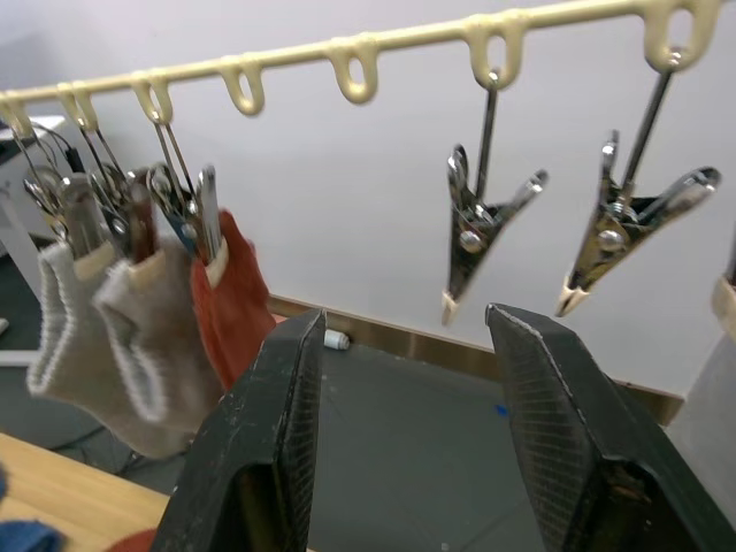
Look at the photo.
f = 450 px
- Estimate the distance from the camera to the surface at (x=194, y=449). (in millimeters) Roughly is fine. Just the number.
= 62
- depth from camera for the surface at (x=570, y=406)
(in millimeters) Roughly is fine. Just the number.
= 65
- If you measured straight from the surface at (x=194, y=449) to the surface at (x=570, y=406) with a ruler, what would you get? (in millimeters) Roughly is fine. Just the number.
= 54
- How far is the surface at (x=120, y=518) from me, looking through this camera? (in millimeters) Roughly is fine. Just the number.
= 279
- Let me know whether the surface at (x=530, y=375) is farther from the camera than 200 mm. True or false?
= False
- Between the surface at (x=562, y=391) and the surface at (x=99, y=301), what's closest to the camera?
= surface at (x=562, y=391)
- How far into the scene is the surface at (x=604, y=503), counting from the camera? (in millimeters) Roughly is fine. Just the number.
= 60
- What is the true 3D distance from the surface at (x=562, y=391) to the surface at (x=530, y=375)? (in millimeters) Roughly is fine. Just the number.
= 12
